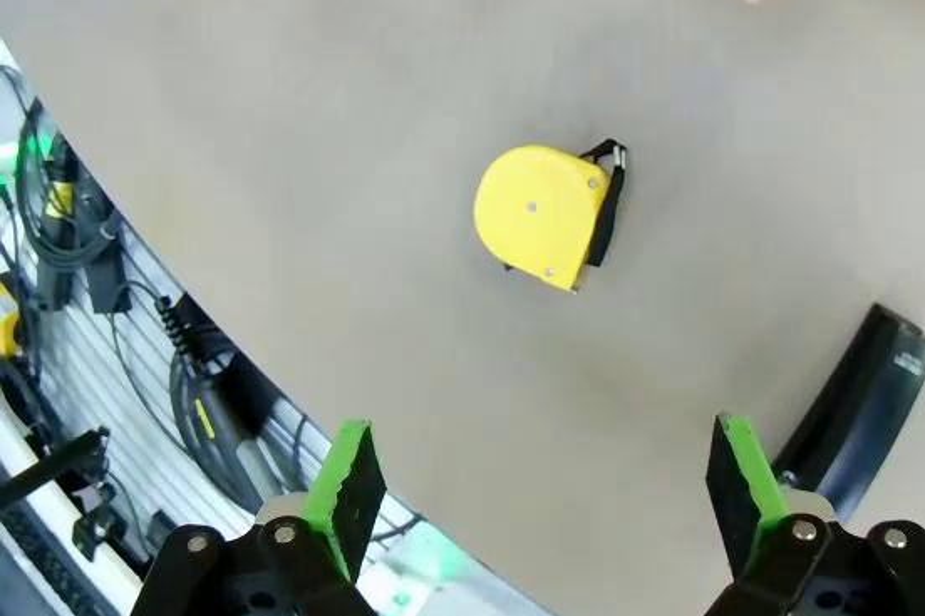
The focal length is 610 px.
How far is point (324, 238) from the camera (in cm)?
32.5
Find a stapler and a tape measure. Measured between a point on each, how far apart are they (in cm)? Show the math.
Stapler: at (855, 397), depth ≈ 24.8 cm
Tape measure: at (545, 216), depth ≈ 27.4 cm
Offset in the image plane ≈ 16.6 cm
Depth offset = 27.4 − 24.8 = 2.6 cm
Straight-line distance = √(offset in the image plane² + depth offset²) = √(16.6² + 2.6²) = 16.8 cm
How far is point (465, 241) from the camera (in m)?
0.308
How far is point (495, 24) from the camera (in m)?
0.287
